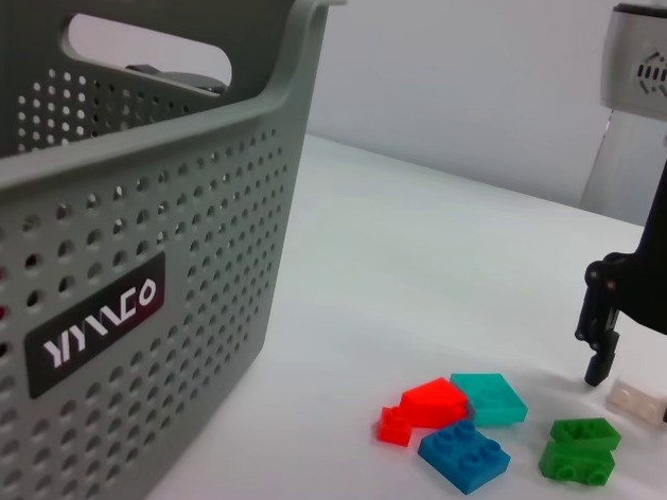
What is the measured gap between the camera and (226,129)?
0.735 feet

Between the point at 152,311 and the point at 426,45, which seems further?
the point at 426,45

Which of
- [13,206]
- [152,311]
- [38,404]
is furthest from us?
[152,311]

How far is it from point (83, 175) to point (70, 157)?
1.2cm

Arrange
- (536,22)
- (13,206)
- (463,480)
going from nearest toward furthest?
(13,206)
(463,480)
(536,22)

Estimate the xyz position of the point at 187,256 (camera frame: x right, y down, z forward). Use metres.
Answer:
(-0.051, 0.002, 0.224)

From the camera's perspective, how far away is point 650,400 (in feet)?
1.234

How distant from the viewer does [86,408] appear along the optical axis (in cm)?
19.3

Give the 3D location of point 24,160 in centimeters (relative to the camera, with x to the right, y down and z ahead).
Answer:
(-6.7, -2.0, 14.2)

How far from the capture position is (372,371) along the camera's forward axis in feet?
1.233

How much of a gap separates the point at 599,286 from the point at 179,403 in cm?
23.0

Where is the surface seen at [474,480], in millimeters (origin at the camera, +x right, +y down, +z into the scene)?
(64, 104, 293)

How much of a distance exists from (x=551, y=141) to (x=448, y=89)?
0.457 feet

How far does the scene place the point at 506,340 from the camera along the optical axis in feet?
1.432

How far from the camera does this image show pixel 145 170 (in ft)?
0.609

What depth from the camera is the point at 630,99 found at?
287 mm

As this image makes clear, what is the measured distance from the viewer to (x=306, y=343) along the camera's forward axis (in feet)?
1.280

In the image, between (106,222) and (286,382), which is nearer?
(106,222)

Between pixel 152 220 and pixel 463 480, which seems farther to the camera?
pixel 463 480

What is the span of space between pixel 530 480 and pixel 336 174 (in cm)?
45.4

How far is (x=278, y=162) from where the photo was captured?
0.937 ft

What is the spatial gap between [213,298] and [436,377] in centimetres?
17.1

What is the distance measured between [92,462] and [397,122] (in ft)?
2.228
